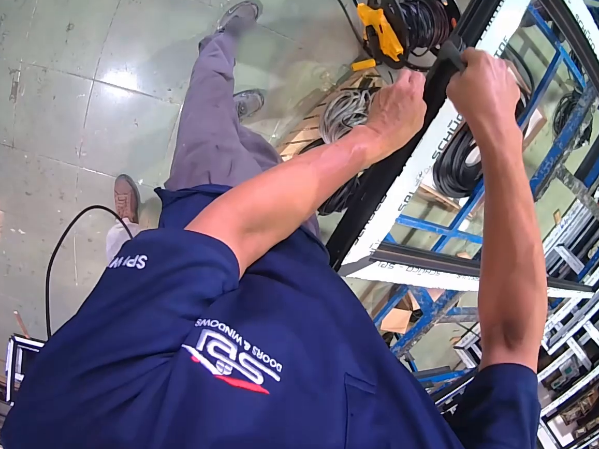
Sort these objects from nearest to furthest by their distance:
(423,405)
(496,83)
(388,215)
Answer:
(423,405), (496,83), (388,215)

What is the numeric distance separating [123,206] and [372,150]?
1.198 meters

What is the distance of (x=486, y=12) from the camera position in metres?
0.336

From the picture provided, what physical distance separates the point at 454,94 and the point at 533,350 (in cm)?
29.4

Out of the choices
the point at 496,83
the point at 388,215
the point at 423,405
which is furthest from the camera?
the point at 388,215

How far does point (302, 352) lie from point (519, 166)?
26.8 centimetres

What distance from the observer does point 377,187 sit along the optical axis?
19.90 inches

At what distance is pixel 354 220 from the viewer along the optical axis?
0.554m

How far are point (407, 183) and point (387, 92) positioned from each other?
6.37 inches

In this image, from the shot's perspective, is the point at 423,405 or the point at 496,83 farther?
the point at 496,83

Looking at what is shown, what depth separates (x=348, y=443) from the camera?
0.163 m

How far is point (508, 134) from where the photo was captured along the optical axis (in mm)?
260

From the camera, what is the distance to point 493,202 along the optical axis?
0.925 ft

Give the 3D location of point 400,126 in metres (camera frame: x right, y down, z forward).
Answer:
(0.135, -0.134, 0.402)

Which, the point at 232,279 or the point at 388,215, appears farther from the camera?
the point at 388,215

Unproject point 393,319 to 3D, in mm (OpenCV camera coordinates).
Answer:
(672, 694, 2164)

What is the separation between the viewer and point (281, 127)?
4.245ft

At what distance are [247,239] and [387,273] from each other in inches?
16.06

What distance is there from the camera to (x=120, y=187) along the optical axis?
4.040 ft

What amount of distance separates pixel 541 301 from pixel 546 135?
1.964 meters

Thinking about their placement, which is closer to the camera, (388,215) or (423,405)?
(423,405)

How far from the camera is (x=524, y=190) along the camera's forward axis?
26.0 centimetres

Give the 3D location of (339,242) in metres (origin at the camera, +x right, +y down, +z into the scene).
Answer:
(0.074, 0.034, 0.588)
